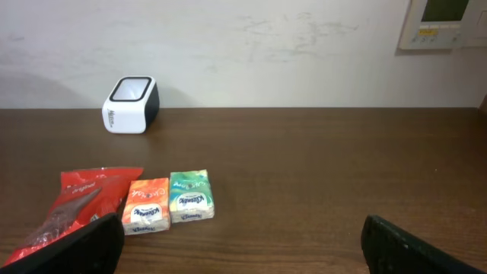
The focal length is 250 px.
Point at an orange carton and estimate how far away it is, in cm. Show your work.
Location: (146, 218)
Edge pixels: (125, 207), (167, 205)
Size in the image = √((167 - 125)² + (207 - 205)²) = 42 px
Physical size ≈ 5.0 cm
Depth = focal length · physical size / size in the image = 250 · 5.0 / 42 = 29.8 cm
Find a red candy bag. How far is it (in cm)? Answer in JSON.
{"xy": [93, 187], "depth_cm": 32.5}
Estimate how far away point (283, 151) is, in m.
0.454
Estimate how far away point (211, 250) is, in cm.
27.7
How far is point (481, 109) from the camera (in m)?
0.598
